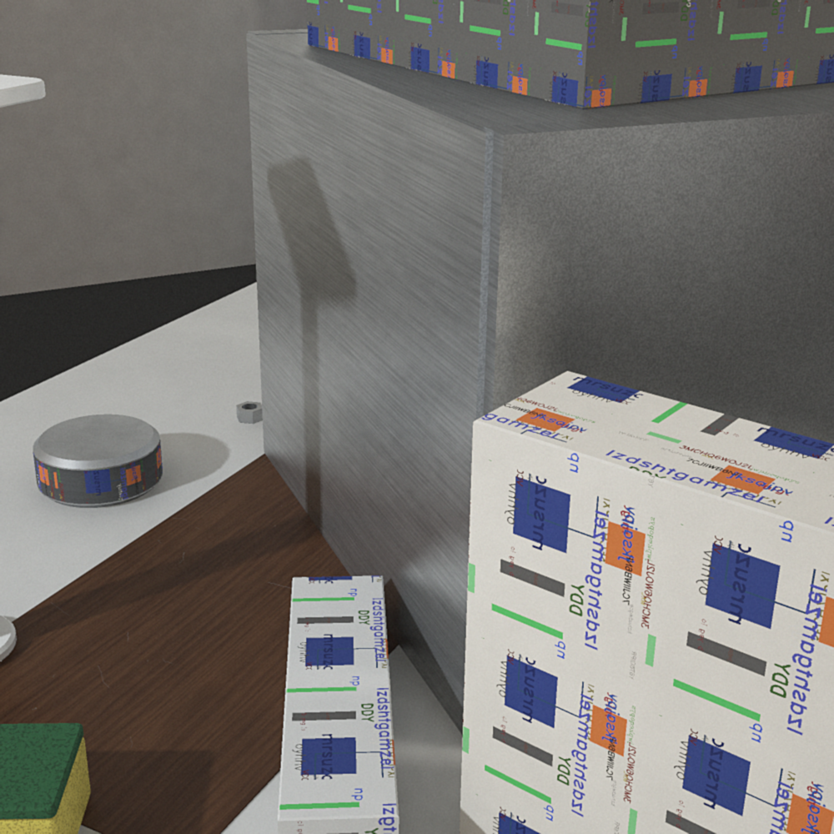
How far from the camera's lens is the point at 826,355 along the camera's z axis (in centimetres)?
58.7

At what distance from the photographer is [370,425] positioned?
2.188 ft

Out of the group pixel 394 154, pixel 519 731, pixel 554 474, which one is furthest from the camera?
pixel 394 154

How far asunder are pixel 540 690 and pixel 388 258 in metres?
0.233

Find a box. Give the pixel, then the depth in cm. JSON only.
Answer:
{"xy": [338, 711], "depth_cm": 55.8}

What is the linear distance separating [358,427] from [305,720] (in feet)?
0.620

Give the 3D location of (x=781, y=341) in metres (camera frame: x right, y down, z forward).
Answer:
(0.170, -0.035, 0.573)

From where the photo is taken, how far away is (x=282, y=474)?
861 millimetres

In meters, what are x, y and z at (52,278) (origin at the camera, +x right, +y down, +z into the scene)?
(-1.116, -0.425, 3.749)

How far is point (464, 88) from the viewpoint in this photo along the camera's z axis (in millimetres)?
586

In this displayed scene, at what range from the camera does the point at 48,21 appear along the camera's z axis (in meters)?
3.477

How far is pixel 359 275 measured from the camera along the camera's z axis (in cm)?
64.9

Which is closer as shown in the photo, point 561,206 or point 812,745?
point 812,745

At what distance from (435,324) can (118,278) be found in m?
3.439

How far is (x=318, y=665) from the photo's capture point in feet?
1.939

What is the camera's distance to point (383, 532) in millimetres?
673

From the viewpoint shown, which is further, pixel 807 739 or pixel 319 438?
pixel 319 438

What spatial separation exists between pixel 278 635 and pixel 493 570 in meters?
0.244
